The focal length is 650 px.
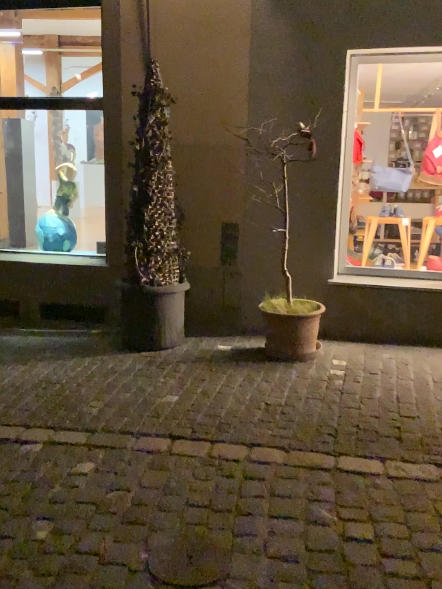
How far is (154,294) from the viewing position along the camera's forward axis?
16.1 ft

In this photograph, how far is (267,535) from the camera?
2.62 m

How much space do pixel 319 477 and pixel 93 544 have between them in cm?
112

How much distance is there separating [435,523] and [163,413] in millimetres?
1691

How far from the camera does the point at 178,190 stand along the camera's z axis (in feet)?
16.3

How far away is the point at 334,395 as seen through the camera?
407cm

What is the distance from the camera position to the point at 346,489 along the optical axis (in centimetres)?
300

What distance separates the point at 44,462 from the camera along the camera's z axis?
129 inches

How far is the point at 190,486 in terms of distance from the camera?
3.03 meters

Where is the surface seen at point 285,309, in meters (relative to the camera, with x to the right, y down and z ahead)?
(0.46, 0.11, 4.63)

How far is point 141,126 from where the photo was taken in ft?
15.9

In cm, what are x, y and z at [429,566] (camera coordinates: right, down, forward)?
(77, 100, 244)

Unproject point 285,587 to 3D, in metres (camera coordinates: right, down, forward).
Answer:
(0.22, 1.02, 2.29)

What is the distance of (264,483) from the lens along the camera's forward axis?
305 centimetres
